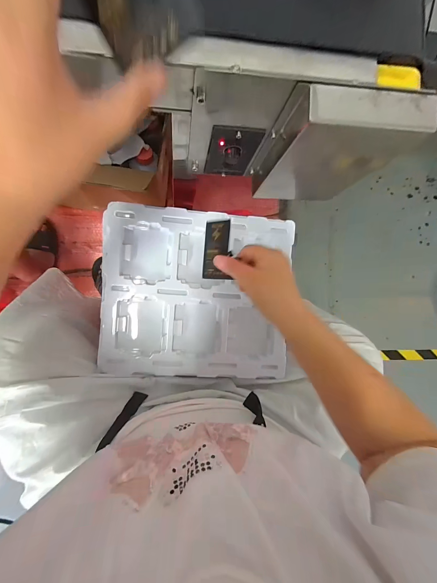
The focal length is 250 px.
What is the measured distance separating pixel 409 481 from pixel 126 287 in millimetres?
392

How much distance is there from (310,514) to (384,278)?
117.5cm

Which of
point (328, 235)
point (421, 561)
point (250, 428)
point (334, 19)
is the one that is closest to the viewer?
point (421, 561)

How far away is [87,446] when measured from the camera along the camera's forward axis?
332mm

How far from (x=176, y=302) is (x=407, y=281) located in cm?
113.0

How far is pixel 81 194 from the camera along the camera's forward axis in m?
0.815

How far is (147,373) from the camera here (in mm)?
399

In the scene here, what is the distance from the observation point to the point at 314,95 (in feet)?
0.742

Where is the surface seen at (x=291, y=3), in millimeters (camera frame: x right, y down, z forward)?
(101, -417, 387)

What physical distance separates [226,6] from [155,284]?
0.433 metres

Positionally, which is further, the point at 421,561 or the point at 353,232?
the point at 353,232

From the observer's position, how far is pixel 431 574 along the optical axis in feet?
0.418

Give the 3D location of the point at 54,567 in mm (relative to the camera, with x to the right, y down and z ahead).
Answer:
(-88, 147, 121)

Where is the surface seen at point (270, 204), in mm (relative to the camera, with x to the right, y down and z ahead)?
(189, -331, 986)

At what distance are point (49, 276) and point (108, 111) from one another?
0.469m

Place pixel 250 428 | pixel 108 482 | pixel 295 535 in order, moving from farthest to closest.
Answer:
1. pixel 250 428
2. pixel 108 482
3. pixel 295 535

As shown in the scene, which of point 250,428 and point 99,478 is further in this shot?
point 250,428

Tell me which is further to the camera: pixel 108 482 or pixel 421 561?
pixel 108 482

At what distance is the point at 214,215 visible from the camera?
16.70 inches

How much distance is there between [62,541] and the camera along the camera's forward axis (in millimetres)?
134

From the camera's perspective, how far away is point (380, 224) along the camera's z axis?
44.40 inches

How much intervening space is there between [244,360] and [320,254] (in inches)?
30.05

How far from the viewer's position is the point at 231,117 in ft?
1.181
